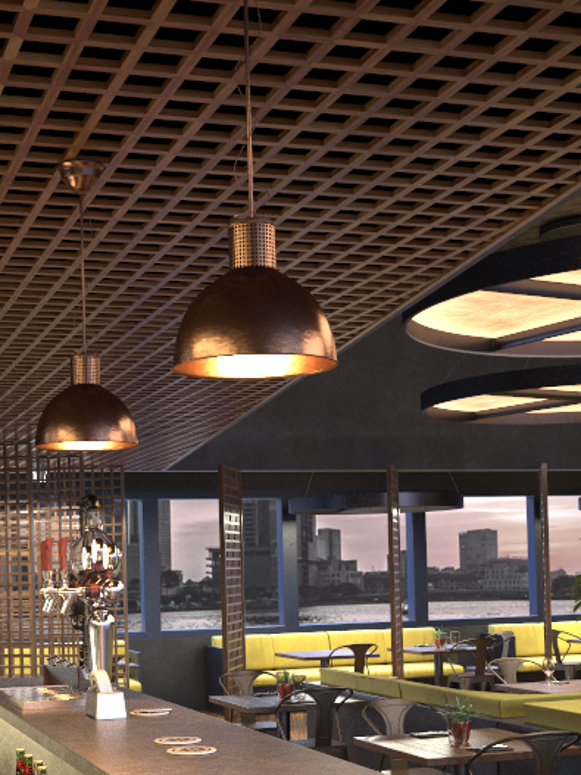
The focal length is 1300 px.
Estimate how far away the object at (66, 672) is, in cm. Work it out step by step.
Edge pixels: (42, 668), (88, 679)
Real size ~ 13.5 cm
Size in pixels = sqrt((88 - 42)**2 + (679 - 668)**2) = 47 px
Distance from the camera = focal length * real size / size in pixels = 1300 * 13.5 / 47 = 373.4 cm
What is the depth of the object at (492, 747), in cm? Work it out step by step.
Edge pixels: (475, 749), (513, 748)
Real size ~ 19.3 cm
Size in pixels = sqrt((513 - 475)**2 + (749 - 748)**2) = 38 px
Distance from the camera = focal length * real size / size in pixels = 1300 * 19.3 / 38 = 660.3 cm
